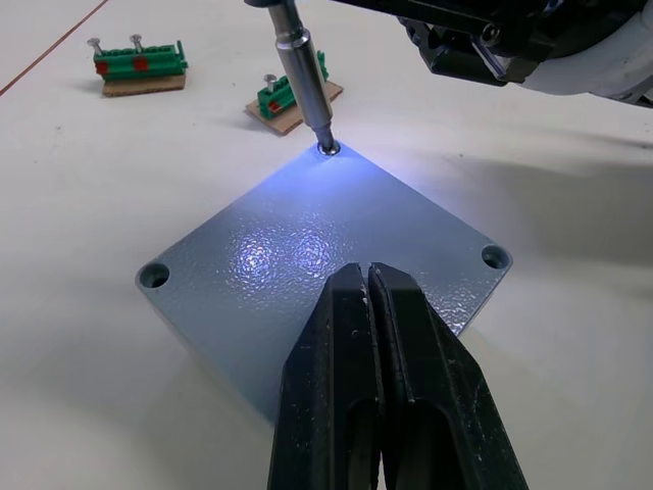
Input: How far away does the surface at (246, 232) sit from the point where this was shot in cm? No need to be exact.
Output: That's 12 centimetres.
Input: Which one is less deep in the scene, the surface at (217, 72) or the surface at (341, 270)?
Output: The surface at (341, 270) sits closer.
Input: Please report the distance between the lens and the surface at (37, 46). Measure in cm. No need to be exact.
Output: Its depth is about 25 centimetres.
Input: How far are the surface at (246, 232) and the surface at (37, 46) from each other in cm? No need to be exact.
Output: Roughly 24 centimetres in a straight line.
